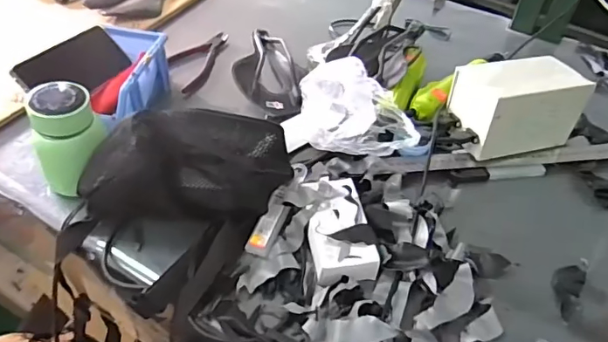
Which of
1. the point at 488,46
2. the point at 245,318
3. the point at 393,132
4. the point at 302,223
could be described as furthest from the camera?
the point at 488,46

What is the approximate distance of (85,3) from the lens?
2.896 ft

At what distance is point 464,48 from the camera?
88.6 cm

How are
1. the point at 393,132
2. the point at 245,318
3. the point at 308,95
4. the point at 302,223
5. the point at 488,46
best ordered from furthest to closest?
1. the point at 488,46
2. the point at 308,95
3. the point at 393,132
4. the point at 302,223
5. the point at 245,318

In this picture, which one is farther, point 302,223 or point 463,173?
point 463,173

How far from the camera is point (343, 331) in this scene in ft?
1.52

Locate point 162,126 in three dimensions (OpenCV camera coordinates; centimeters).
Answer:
(-14.9, -4.7, 52.2)

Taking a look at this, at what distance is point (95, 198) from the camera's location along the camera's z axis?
0.51 meters

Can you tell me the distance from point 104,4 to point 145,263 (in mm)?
571

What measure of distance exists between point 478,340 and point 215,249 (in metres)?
0.28

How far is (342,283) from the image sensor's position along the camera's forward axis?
49.1cm

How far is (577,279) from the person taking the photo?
0.54m

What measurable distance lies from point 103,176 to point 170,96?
0.26 metres

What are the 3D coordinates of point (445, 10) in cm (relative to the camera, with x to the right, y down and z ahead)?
(28.0, -31.8, 97.7)

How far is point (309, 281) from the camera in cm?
51.6

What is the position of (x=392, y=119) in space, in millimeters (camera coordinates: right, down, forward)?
(111, -65, 618)

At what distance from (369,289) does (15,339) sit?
832 millimetres

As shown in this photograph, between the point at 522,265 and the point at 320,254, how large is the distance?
0.23 m

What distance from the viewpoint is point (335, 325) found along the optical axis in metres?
0.47

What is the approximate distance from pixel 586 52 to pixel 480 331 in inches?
24.65

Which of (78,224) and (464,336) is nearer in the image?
(464,336)

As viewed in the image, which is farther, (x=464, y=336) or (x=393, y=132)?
(x=393, y=132)

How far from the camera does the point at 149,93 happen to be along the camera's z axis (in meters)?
0.70
